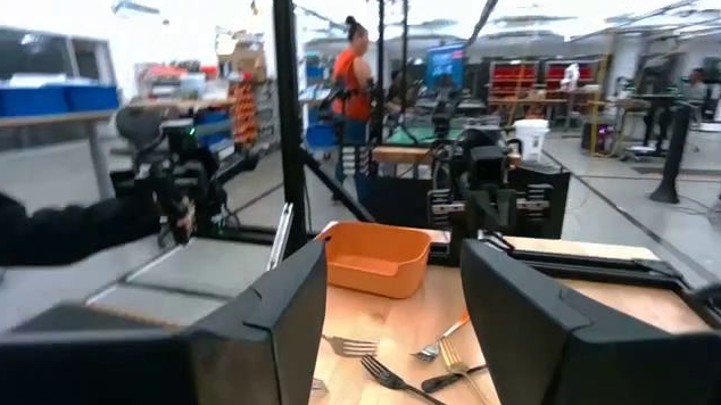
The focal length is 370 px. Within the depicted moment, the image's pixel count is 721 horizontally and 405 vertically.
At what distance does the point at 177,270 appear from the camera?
106.40 inches

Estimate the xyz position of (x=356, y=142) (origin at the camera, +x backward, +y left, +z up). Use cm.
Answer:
(-229.6, 2.4, 37.1)

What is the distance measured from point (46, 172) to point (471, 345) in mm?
3500

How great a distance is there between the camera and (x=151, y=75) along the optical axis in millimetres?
3514

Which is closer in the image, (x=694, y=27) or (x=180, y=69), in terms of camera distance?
(x=180, y=69)

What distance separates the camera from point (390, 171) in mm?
2076

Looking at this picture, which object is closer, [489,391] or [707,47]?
[489,391]

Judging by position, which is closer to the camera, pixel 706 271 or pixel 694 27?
pixel 706 271

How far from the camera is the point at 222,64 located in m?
4.347

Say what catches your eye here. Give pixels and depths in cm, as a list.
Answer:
- forks (359,348): 51.7 cm

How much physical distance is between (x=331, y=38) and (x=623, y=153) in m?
4.054

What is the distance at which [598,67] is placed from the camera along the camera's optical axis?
4.475 metres

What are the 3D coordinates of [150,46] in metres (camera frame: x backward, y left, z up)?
(-3.727, 2.141, 1.597)

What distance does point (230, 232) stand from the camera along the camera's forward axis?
897 mm

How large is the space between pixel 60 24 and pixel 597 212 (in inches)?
200.59

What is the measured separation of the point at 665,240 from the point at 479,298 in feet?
12.192

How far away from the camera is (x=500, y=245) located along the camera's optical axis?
0.771 m

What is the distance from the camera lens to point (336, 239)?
77.5 cm
